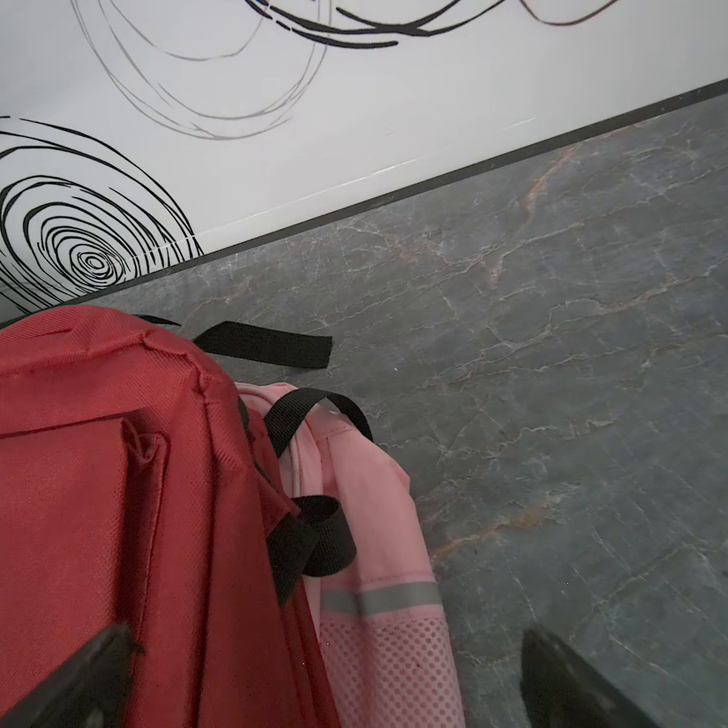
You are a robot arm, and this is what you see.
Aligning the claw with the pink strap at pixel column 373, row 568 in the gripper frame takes 0.021 metres right and 0.085 metres down.
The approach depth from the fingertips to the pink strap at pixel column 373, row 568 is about 0.076 metres.
